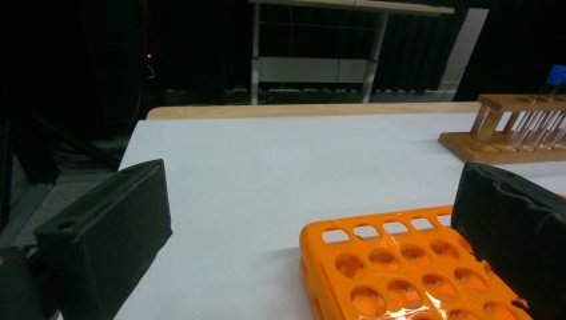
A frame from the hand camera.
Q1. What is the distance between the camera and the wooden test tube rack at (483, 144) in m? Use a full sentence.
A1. Relative to the camera, the wooden test tube rack at (483, 144) sits at a depth of 0.379 m.

